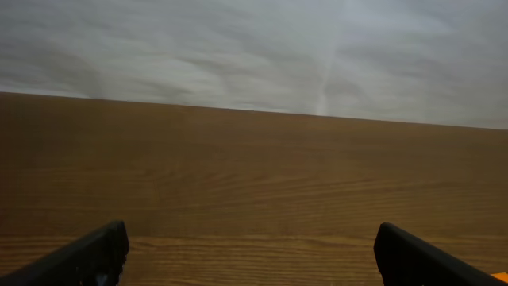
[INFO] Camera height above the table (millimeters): 252
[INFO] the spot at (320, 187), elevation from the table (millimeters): 0
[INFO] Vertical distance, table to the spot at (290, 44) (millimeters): 167
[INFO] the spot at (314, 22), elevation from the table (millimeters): 217
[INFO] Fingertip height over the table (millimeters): 173
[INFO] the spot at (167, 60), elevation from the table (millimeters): 105
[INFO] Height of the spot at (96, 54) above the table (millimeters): 104
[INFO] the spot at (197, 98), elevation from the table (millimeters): 21
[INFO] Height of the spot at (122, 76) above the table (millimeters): 60
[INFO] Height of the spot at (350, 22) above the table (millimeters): 226
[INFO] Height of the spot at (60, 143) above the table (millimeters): 0
